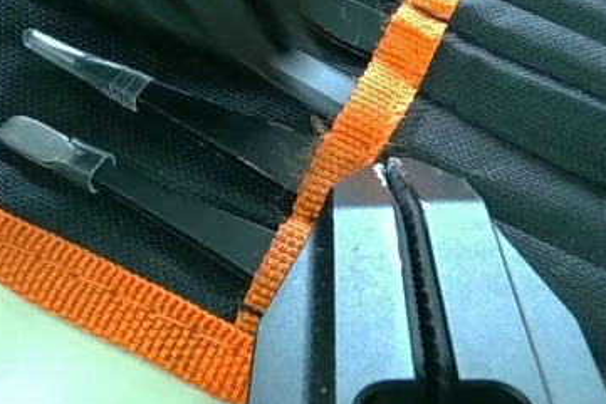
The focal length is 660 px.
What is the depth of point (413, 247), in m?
0.08
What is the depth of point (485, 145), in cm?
11.5
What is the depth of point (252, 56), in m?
0.10
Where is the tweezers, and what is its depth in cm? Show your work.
Pixel: (232, 242)
Endpoints: (0, 127), (261, 257)
Span in the image = sqrt((261 - 0)^2 + (257 - 127)^2) = 292 px
Real span: about 4.8 cm
Depth = focal length * real span / span in the image = 660 * 4.8 / 292 = 10.8 cm
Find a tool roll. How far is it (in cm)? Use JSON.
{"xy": [583, 51], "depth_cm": 12.4}
